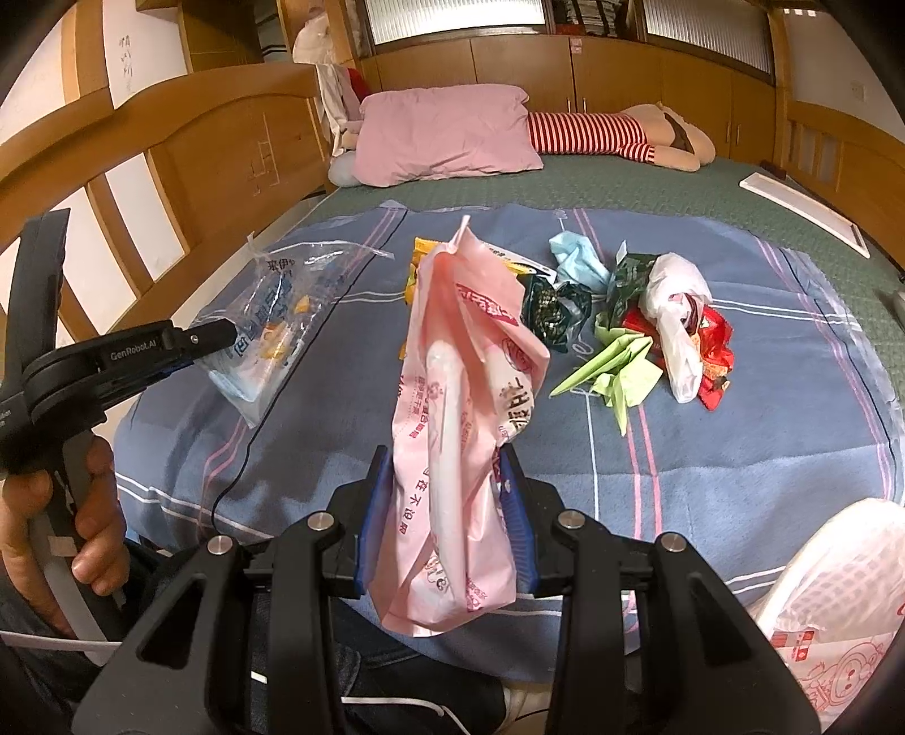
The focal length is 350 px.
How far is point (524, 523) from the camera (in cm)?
7.8
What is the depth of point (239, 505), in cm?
22.9
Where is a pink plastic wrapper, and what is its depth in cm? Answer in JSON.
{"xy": [458, 407], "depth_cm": 10.0}
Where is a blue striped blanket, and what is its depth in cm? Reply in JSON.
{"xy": [735, 452], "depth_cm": 19.6}
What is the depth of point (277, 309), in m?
0.21
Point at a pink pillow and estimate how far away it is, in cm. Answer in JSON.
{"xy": [447, 135], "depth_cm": 76.0}
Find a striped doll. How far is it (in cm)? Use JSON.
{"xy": [594, 133], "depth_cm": 82.0}
